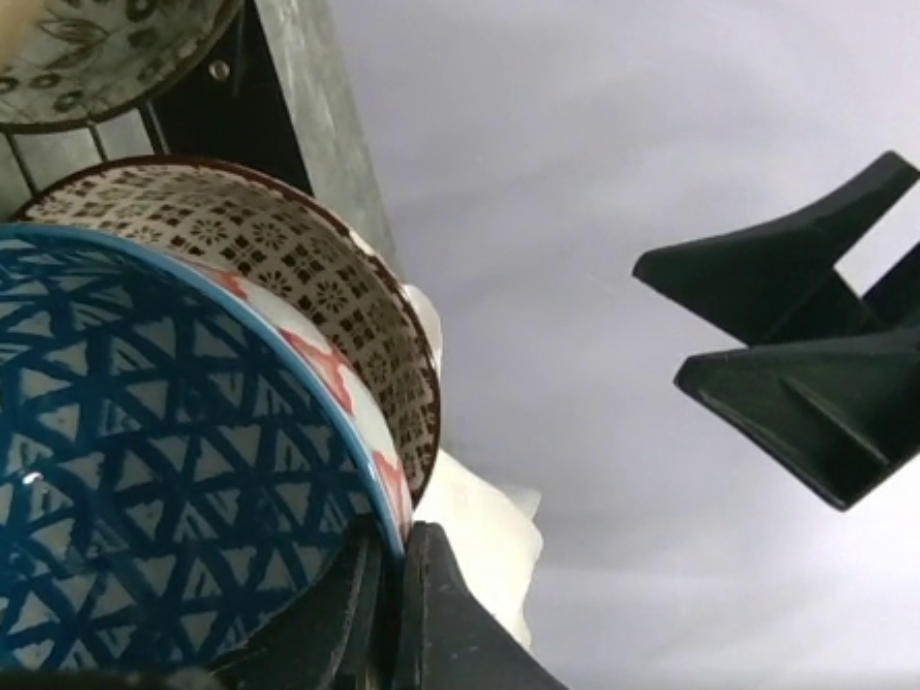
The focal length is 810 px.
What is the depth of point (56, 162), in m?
0.25
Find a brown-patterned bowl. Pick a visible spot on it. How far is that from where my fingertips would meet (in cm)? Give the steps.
Where the fingertips would meet: pixel (405, 537), depth ≈ 14.9 cm
Brown-patterned bowl: pixel (218, 213), depth ≈ 17.8 cm
Forward = object depth − fingertip depth = 17.8 − 14.9 = 2.9 cm
Right of the fingertips ≈ -4.3 cm
Down from the fingertips ≈ -6.8 cm
Distance = √(forward² + right² + down²) = √(2.9² + (-4.3)² + (-6.8)²) = 8.6 cm
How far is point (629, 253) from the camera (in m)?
0.59
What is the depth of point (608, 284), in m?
0.60
